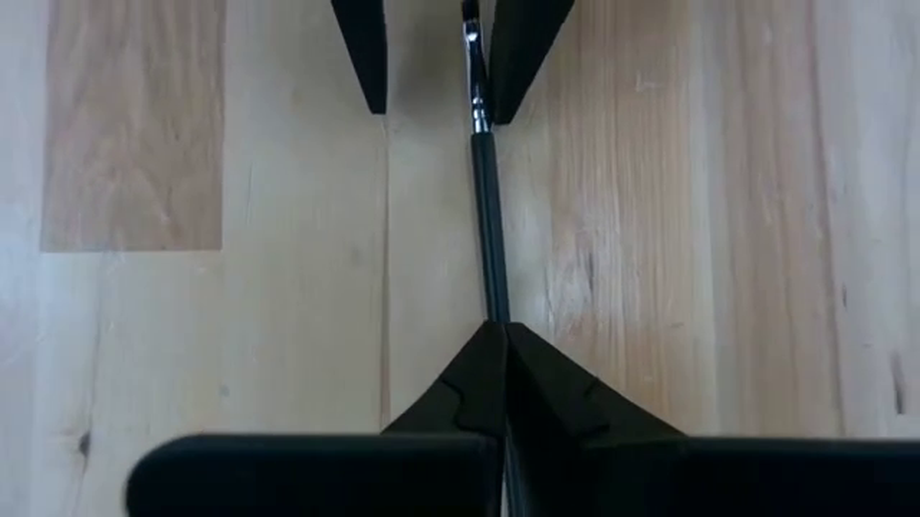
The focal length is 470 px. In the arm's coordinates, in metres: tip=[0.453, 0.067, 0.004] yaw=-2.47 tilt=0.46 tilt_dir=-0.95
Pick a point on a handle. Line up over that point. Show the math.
Handle: at (493, 293)
Going straight down, the gripper lands at: (499, 336)
Error right in the image ≈ -0.002 m
Error up in the image ≈ 0.012 m
Image right, in the arm's axes = (cos(yaw), sin(yaw)) = (cos(-2.47), sin(-2.47)) = (-0.783, -0.622)
Image up, in the arm's axes = (-sin(yaw), cos(yaw)) = (0.622, -0.783)
Move = error right · image right + error up · image up = -0.002 · (-0.783, -0.622) + 0.012 · (0.622, -0.783) = (0.009, -0.008) m
Goal = tip + move = (0.453, 0.067) + (0.009, -0.008) = (0.462, 0.059) m
Distance to move = √(0.009² + (-0.008)²) = 0.012 m
Lined up before moving (within 0.02 m)? 0.012 < 0.02, so yes
